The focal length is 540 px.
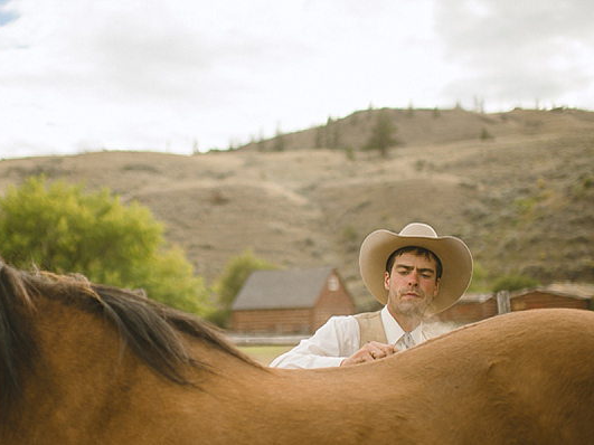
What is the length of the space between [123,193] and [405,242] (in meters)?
80.1

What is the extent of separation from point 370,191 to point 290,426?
73.5 meters

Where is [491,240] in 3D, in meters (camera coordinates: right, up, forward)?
(17.43, -1.65, 48.02)

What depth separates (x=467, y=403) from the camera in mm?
1784

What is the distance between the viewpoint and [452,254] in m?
3.12

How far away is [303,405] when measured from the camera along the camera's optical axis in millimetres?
1704

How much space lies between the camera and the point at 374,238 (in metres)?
3.23

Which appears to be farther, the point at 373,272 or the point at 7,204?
the point at 7,204

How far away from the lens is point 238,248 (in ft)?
208

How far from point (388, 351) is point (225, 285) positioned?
49.1m

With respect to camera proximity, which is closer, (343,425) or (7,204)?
(343,425)

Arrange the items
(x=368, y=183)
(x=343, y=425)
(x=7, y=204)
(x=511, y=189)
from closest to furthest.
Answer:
1. (x=343, y=425)
2. (x=7, y=204)
3. (x=511, y=189)
4. (x=368, y=183)

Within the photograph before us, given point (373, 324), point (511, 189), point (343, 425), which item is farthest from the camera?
point (511, 189)

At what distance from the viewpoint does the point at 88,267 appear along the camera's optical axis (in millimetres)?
29924

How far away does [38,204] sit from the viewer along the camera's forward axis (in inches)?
1181

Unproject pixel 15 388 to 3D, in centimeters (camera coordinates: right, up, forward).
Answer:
(-89, -52, 171)

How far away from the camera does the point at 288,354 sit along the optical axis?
8.89 feet

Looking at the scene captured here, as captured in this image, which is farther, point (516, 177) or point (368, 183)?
point (368, 183)

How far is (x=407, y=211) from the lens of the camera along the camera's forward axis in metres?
64.5

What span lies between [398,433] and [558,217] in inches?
1860

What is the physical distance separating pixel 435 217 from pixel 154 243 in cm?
3630

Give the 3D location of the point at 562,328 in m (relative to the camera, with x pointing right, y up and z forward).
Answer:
(0.95, -0.38, 1.92)

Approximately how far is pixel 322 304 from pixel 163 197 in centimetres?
3872
